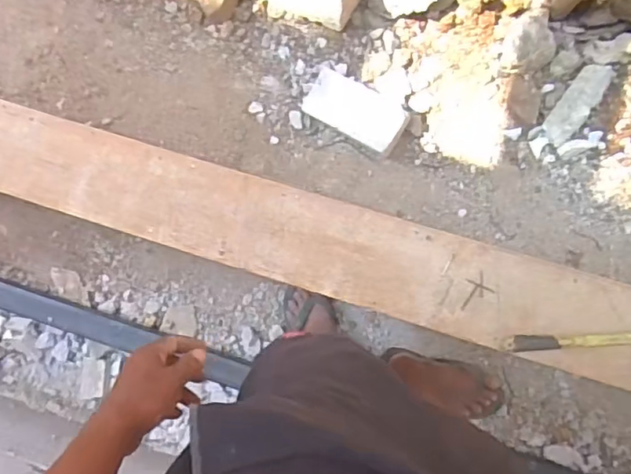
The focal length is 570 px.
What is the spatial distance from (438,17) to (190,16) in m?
0.492

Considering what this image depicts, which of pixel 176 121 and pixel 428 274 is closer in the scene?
pixel 428 274

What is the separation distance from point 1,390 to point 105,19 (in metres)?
0.825

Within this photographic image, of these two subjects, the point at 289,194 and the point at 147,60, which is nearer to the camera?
the point at 289,194

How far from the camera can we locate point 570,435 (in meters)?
1.128

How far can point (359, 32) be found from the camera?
1.112m

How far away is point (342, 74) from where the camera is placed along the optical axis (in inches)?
43.97

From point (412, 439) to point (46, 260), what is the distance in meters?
0.983

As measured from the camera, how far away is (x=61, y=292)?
1227 mm

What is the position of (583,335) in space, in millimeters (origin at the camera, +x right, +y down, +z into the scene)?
(453, 167, 962)

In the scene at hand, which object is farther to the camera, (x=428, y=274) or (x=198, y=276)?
(x=198, y=276)

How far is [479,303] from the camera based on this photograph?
3.264ft

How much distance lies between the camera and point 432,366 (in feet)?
3.774

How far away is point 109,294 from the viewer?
122.6 cm

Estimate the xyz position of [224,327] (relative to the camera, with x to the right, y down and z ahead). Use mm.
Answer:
(-195, 195, 1221)

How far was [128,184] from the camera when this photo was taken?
3.465 feet

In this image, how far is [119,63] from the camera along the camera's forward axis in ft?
3.844

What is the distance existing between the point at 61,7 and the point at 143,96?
246 mm

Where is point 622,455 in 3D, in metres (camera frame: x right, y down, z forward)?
(0.608, 0.433, 1.126)

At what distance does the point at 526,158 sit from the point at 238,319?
0.669 meters

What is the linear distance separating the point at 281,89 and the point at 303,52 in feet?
0.281
